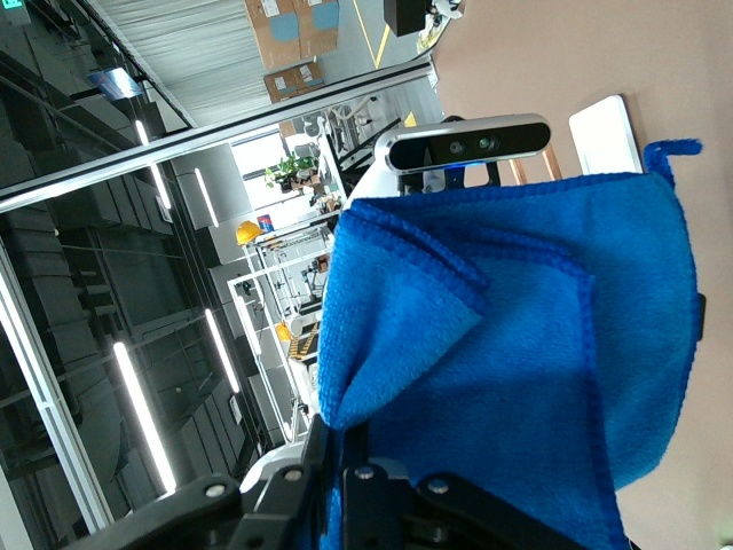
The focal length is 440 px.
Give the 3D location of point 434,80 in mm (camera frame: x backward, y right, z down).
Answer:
(-1145, 169, -509)

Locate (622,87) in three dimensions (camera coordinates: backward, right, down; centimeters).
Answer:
(-57.2, 33.0, -24.7)

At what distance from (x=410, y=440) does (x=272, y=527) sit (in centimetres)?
7.3

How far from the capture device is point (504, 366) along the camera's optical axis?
159 mm

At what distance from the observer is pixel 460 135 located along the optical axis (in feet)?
0.81

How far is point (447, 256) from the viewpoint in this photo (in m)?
0.14

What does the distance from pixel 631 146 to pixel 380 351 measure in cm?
58.9

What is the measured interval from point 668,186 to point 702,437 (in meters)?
0.65

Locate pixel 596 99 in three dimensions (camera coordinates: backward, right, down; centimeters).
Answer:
(-62.4, 32.2, -25.3)

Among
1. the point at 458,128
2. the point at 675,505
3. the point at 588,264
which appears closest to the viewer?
the point at 588,264

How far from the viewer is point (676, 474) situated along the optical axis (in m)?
0.72

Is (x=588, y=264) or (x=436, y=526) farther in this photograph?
(x=588, y=264)

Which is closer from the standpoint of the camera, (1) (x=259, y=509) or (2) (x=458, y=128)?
(1) (x=259, y=509)

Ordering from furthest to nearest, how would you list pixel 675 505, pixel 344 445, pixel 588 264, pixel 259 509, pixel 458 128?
pixel 675 505
pixel 458 128
pixel 588 264
pixel 344 445
pixel 259 509

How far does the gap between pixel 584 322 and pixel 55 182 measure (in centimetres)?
125.5

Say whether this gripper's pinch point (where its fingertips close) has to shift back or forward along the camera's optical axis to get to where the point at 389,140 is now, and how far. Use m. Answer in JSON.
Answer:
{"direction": "forward", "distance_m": 0.086}

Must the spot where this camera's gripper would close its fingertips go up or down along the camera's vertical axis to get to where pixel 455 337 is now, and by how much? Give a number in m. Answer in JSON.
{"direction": "up", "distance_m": 0.040}

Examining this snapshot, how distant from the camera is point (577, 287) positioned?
16.2 centimetres

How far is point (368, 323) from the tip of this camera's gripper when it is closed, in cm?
4.9

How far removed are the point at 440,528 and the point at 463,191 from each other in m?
0.11

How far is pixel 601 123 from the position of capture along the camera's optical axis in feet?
2.02

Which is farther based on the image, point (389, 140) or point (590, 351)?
point (389, 140)

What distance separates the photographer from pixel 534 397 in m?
0.16

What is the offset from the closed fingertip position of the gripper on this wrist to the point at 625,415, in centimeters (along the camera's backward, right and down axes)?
(-1.2, 11.4, -0.4)

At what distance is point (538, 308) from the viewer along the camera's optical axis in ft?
0.53

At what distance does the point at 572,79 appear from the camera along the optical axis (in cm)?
65.8

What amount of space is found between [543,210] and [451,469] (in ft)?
0.33
